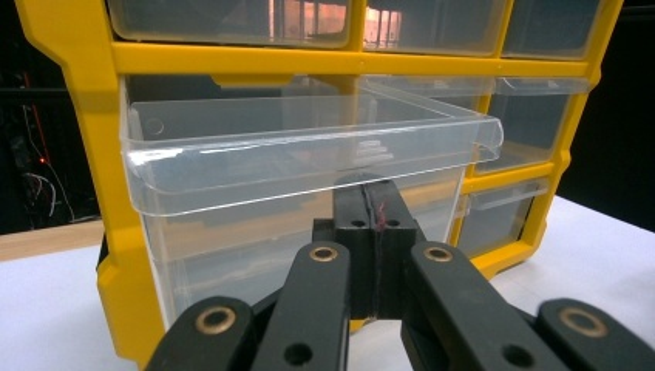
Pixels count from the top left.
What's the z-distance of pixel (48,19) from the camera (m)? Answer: 0.117 metres
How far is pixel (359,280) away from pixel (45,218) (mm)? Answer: 1840 millimetres
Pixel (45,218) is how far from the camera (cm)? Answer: 144.5 centimetres
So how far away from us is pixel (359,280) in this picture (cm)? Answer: 8.6 centimetres
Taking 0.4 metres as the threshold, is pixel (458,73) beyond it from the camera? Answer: No
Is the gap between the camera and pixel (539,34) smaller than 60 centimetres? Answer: Yes
